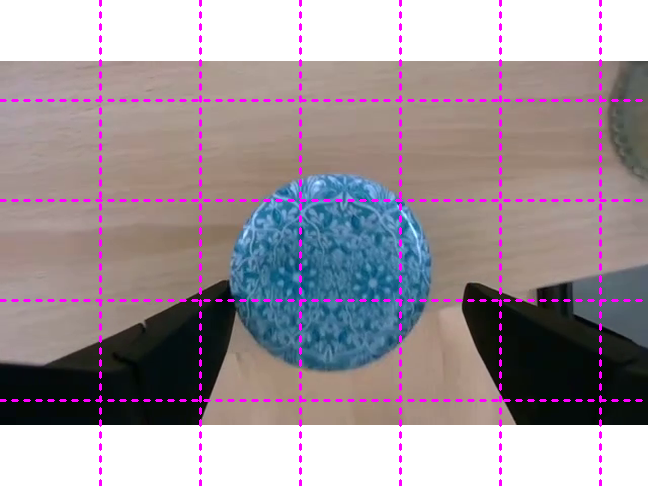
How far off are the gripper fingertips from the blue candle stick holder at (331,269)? 0.7 in
